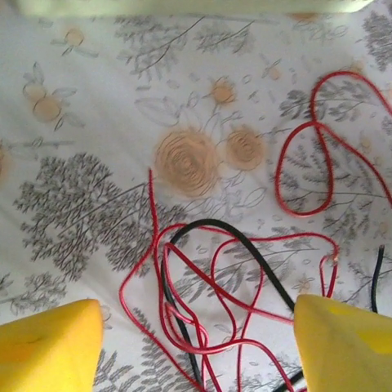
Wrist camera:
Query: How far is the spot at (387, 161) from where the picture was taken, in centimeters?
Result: 26.7 centimeters
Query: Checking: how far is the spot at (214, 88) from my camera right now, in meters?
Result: 0.198 meters
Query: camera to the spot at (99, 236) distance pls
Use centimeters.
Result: 15.5 centimeters
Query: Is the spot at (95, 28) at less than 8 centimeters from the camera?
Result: No
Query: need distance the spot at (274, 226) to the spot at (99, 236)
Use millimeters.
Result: 109 millimeters
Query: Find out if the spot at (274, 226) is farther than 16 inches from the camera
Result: No
